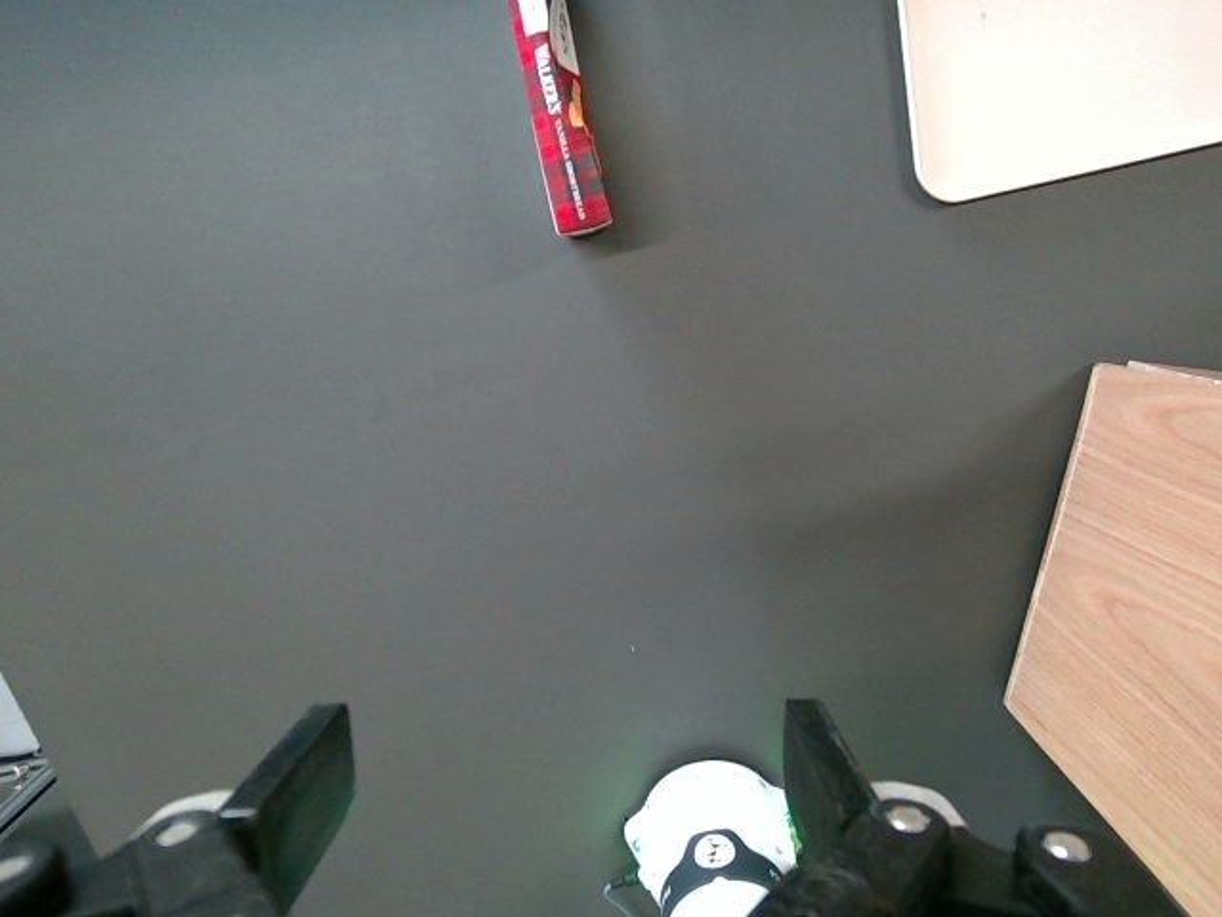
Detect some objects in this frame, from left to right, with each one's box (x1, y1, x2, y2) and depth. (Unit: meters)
red shortbread box: [510, 0, 613, 237], 0.513 m
light wooden box: [1006, 363, 1222, 915], 0.595 m

